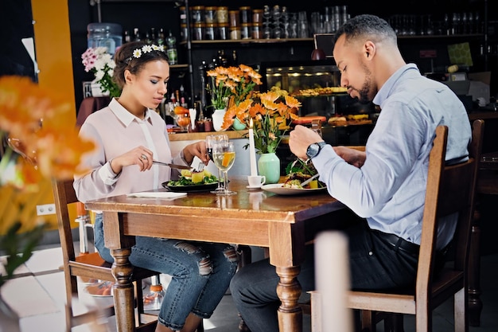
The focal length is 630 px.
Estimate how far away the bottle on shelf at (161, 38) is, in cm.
649.6
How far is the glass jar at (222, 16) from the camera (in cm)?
659.8
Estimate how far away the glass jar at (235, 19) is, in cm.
663.3
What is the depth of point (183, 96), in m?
6.633
